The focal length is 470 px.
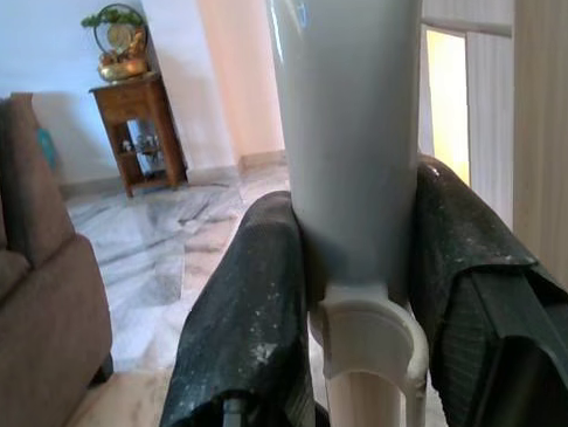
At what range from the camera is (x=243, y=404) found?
8.3cm

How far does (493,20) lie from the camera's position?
43.90 inches

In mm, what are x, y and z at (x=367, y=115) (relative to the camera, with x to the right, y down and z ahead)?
(12, -14, 68)

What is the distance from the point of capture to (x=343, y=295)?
7.5cm

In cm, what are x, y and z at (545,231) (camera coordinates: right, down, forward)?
(64.1, 4.3, 113.5)

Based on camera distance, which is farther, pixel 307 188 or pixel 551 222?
pixel 551 222

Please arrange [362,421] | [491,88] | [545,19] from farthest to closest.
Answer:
[491,88]
[545,19]
[362,421]

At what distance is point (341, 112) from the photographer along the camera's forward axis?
68 mm

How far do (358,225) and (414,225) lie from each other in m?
0.010

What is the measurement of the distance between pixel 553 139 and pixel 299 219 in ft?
3.719

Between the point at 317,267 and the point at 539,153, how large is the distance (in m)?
1.134

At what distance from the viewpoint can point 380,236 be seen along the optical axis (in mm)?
75

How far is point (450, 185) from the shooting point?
0.077 metres

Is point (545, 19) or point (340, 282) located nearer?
point (340, 282)

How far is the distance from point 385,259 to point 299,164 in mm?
21

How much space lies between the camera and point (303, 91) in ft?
0.226

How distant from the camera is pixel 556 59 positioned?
3.134 feet

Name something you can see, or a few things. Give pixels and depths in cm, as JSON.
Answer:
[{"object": "white grip", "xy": [345, 147], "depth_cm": 7.0}]
